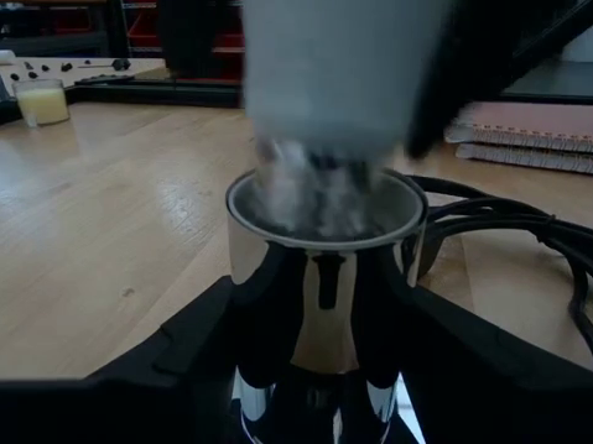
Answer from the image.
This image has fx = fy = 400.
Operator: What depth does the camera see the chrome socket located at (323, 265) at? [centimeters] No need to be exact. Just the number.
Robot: 7
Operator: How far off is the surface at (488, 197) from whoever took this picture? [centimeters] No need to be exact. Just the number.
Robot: 20
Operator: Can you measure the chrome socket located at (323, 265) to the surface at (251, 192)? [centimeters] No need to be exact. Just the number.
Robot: 2
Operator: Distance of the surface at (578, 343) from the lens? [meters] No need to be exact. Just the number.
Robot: 0.15
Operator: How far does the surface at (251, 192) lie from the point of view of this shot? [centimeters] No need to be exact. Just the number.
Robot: 8
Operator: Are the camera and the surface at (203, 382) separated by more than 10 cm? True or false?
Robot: false
